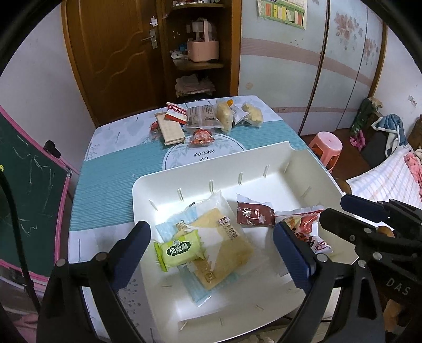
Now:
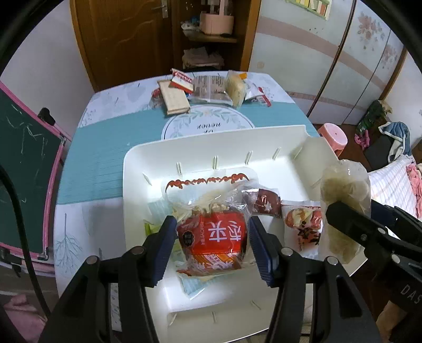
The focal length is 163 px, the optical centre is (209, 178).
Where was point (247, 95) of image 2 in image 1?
[236, 119]
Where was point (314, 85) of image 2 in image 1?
[303, 97]
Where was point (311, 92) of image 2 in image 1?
[301, 104]
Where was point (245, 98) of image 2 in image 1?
[234, 123]
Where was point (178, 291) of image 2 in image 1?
[187, 301]
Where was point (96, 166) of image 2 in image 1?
[105, 196]
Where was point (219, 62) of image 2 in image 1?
[210, 88]
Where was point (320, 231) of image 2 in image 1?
[311, 235]
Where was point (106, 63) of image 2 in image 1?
[103, 95]
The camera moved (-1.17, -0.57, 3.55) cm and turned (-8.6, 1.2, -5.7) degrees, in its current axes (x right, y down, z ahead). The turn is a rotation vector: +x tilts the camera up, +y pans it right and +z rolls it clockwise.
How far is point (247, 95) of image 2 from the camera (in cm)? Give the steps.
Same point in image 1: (236, 119)
Lens distortion: too large to triangulate
Depth by eye ≈ 34.9 cm
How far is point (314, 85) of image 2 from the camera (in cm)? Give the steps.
Same point in image 1: (303, 97)
Lens distortion: too large to triangulate
Depth by eye ≈ 95.2 cm
